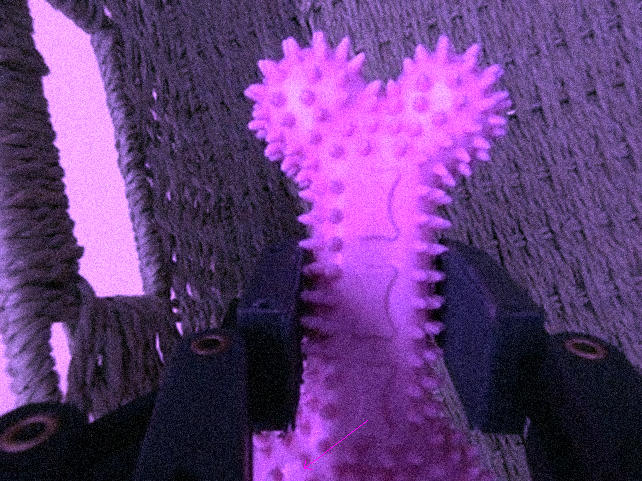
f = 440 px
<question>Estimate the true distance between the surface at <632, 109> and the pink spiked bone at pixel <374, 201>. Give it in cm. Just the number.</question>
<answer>15.1</answer>
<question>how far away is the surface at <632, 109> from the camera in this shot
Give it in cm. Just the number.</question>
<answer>16.9</answer>
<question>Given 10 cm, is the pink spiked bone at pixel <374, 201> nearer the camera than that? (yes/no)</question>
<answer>yes</answer>
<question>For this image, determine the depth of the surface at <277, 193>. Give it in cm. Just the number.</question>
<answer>19.1</answer>
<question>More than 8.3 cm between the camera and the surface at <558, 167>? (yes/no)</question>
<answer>yes</answer>
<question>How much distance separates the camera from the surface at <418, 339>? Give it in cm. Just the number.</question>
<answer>7.8</answer>
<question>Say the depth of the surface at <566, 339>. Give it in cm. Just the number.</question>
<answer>6.6</answer>
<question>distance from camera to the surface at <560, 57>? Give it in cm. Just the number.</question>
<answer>17.6</answer>
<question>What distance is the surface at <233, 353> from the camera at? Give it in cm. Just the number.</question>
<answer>6.5</answer>
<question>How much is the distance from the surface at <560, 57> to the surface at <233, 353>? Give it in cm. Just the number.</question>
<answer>18.2</answer>
